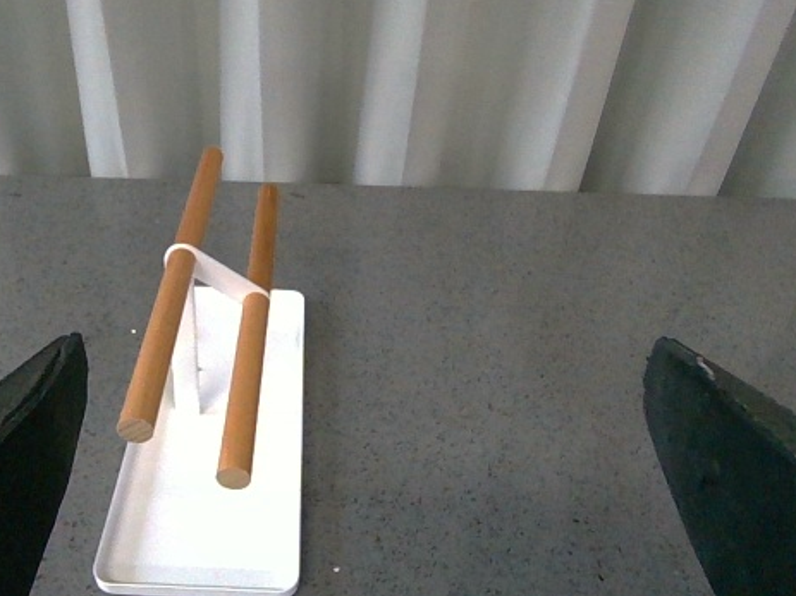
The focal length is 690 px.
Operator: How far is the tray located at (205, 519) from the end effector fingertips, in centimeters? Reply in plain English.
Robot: From the fingertips, the distance to the tray located at (205, 519) comes to 31.6 centimeters.
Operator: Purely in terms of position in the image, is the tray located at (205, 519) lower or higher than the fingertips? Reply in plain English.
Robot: The tray located at (205, 519) is lower in the image.
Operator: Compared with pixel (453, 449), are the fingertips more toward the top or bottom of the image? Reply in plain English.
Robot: The fingertips are closer to the top edge than pixel (453, 449).
